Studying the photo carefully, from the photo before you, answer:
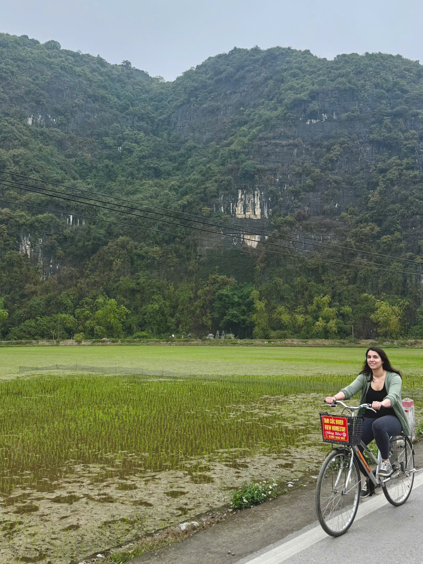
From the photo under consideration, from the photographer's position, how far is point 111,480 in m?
5.77

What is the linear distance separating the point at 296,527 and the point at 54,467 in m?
3.21

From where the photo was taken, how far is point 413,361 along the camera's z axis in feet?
100

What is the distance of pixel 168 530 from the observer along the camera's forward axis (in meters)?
4.23

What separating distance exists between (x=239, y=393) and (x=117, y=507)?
9.45 meters

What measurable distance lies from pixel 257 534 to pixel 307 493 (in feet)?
4.05

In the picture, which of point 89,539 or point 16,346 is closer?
point 89,539

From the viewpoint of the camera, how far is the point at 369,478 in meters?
4.51

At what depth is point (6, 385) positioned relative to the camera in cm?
1627

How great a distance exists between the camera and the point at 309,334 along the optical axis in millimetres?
71989

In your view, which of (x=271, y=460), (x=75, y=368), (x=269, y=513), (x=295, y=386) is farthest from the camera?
(x=75, y=368)

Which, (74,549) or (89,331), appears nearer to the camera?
(74,549)

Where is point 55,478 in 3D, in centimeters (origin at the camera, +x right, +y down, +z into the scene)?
(-163, 206, 585)

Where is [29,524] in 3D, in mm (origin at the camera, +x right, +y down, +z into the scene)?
(-1440, 1913, 4420)

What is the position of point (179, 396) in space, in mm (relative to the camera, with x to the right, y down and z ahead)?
(-770, 2767, 13575)

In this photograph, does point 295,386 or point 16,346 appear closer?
point 295,386

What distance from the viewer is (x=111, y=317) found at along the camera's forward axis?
7219 centimetres

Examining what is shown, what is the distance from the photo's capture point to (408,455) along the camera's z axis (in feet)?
16.5

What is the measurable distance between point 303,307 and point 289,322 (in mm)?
5544

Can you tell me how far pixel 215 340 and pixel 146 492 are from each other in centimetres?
6162

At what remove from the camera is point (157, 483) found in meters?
5.66

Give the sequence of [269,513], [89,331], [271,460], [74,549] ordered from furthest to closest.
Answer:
[89,331], [271,460], [269,513], [74,549]

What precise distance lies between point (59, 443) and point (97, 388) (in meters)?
7.83
